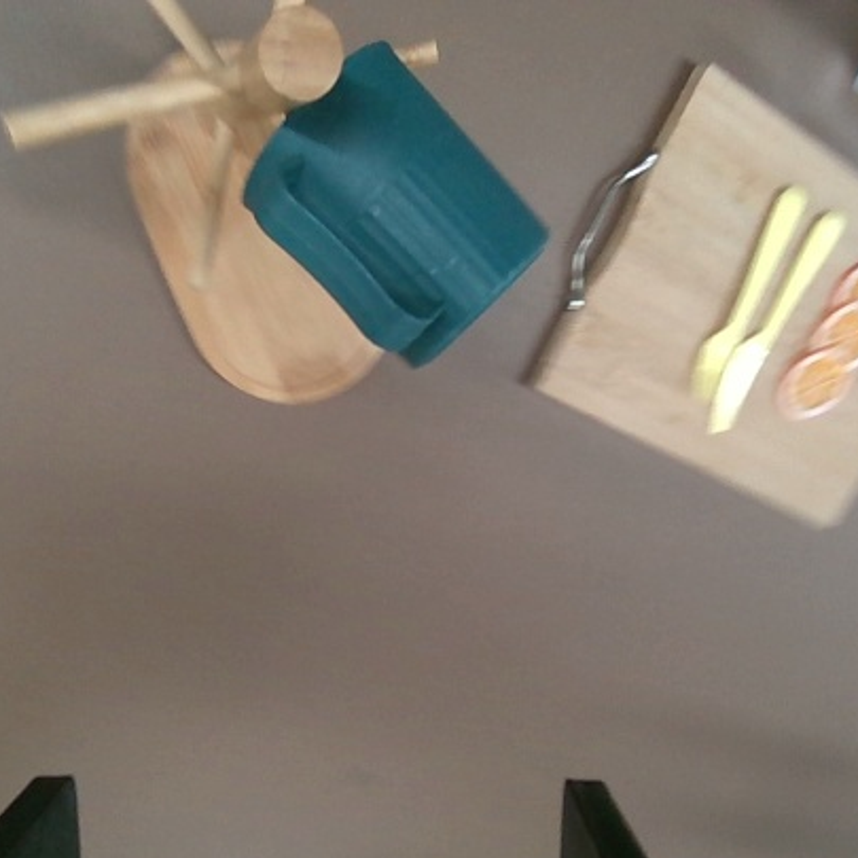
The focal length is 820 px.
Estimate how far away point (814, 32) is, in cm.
56.3
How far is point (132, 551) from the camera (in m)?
0.58
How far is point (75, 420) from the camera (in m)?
0.53
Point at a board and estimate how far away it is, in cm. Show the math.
Pixel: (615, 361)
Opposite edges: (684, 463), (849, 167)
Size in the image = sqrt((849 - 684)^2 + (463 - 167)^2) = 339 px
Actual size ≈ 24.2 cm
Distance from the camera = focal length * actual size / size in the image = 820 * 24.2 / 339 = 58.5 cm
